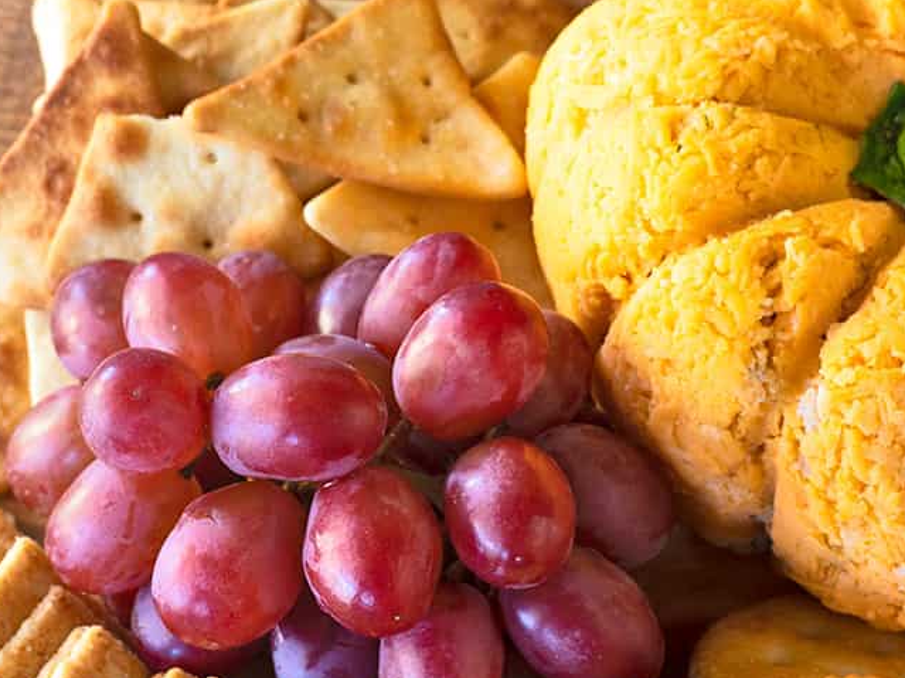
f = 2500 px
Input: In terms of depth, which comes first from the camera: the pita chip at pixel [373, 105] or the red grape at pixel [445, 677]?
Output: the red grape
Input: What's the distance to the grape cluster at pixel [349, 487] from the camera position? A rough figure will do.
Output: about 397 mm
